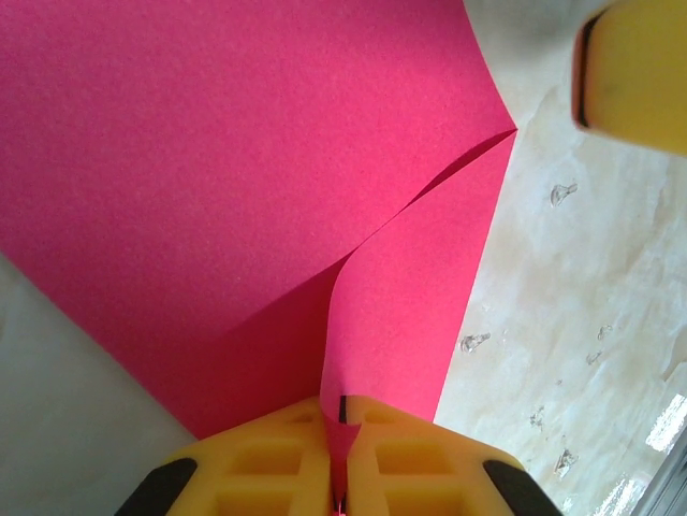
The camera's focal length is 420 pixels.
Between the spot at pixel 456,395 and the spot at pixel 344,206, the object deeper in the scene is the spot at pixel 456,395.
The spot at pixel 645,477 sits 0.236 metres from the camera.
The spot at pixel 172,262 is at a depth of 0.068 metres.
